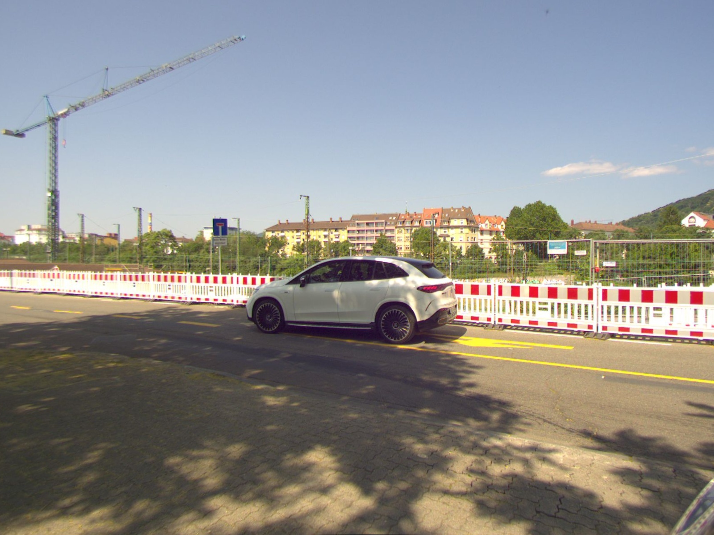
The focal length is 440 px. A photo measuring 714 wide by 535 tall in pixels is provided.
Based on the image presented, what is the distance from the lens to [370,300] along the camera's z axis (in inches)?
351

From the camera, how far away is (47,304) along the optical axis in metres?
16.8

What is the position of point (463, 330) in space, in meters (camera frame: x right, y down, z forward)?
(2.44, 1.37, 10.06)

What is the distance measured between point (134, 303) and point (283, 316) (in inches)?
367

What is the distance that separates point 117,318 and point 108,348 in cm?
447

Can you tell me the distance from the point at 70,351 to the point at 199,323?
12.3 feet

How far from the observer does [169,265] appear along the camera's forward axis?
5588cm

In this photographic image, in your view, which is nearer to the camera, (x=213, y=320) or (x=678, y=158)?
(x=213, y=320)

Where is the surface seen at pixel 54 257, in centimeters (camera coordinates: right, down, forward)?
(-5039, -153, 7537)

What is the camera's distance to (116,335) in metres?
10.0

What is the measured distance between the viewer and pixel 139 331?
10.5 meters

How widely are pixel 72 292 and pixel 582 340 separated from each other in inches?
809

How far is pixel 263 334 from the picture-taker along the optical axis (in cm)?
984

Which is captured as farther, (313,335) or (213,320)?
(213,320)

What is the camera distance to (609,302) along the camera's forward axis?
368 inches

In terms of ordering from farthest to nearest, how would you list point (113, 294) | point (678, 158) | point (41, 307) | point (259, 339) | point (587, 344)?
point (678, 158) > point (113, 294) > point (41, 307) > point (259, 339) > point (587, 344)

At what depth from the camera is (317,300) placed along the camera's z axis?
9.41 meters

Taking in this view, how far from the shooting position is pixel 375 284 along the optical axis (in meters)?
8.90

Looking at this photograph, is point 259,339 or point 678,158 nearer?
point 259,339

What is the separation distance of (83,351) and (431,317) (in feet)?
20.4

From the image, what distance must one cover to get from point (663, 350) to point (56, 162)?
294ft

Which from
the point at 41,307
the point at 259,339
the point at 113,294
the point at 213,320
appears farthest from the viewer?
the point at 113,294

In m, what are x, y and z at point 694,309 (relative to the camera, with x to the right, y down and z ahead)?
(6.72, 0.80, 8.64)
